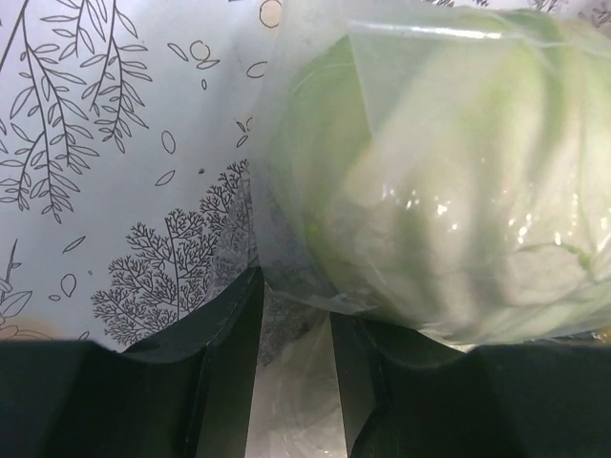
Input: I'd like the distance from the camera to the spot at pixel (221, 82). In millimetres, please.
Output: ~122 mm
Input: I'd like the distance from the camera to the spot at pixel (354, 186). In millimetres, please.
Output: ~78 mm
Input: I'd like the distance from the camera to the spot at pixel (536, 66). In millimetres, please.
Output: ~79 mm
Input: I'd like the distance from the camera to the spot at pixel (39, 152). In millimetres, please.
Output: ~110 mm
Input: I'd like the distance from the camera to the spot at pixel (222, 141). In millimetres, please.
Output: ~129 mm
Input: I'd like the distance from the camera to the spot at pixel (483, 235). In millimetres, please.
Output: ~75 mm
